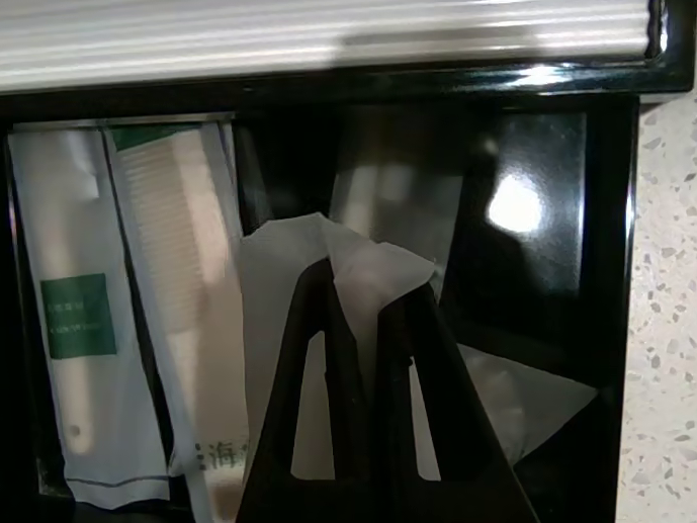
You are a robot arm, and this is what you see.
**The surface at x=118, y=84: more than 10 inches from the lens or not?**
no

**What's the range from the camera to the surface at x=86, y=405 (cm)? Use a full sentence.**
From the lens, the surface at x=86, y=405 is about 22 centimeters away.

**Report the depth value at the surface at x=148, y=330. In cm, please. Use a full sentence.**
The range from the camera to the surface at x=148, y=330 is 22 centimeters.

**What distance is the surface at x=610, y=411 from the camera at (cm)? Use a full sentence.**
From the viewpoint of this photo, the surface at x=610, y=411 is 17 centimeters away.

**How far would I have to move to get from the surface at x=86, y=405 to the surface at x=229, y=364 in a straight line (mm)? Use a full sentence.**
Going straight from the surface at x=86, y=405 to the surface at x=229, y=364 covers 64 millimeters.

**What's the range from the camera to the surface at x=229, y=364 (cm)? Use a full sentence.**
The camera is separated from the surface at x=229, y=364 by 20 centimeters.

